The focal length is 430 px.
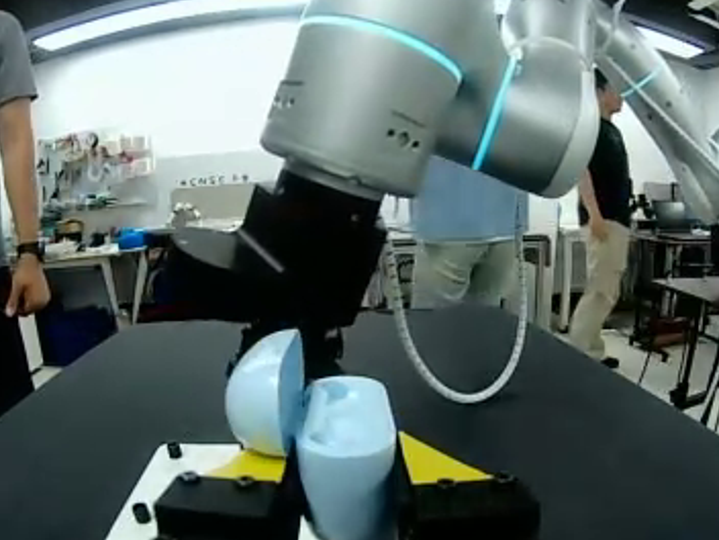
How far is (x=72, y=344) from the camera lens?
2.41m

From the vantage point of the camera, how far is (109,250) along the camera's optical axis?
2.48 meters

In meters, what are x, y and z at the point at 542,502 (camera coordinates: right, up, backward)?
(0.123, -0.154, -0.239)

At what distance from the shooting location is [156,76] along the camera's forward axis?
2848 mm

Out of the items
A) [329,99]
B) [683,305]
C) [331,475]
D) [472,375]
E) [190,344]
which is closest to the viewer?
[331,475]

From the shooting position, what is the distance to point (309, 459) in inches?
3.76

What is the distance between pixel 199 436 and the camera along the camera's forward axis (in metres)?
0.34

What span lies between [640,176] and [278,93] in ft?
12.85

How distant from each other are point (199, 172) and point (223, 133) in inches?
13.24

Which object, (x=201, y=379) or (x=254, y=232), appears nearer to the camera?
(x=254, y=232)

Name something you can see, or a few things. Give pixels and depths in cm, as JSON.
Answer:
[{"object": "case", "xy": [344, 459], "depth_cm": 9.3}]

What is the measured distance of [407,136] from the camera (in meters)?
0.21

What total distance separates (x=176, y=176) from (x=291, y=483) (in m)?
3.21

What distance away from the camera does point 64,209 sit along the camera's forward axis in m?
2.84

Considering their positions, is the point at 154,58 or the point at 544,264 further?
the point at 154,58

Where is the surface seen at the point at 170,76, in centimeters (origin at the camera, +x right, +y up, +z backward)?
(-144.7, 149.4, -285.9)

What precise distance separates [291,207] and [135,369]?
0.42 m

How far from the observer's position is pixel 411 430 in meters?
0.35
